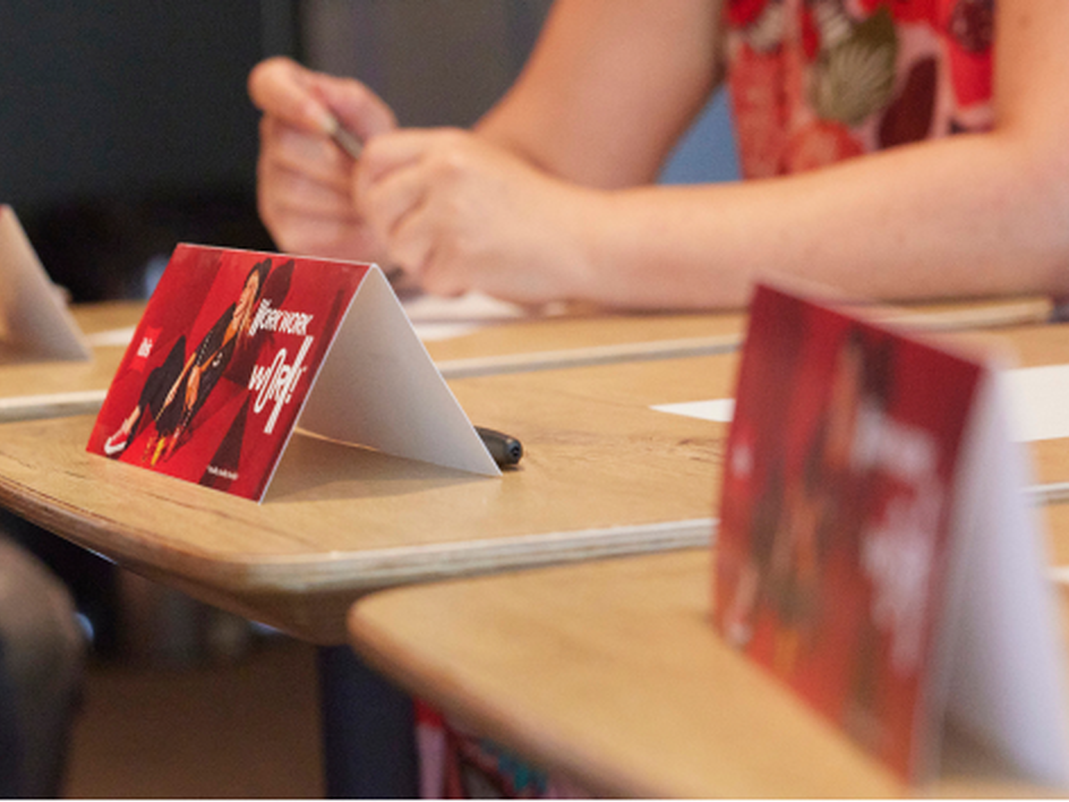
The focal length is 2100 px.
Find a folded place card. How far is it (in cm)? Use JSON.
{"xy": [891, 544], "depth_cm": 54.1}
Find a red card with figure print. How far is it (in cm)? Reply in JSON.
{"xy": [275, 372], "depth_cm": 77.8}
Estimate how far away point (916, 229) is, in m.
1.14
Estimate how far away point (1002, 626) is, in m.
0.52
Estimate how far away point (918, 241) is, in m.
1.14
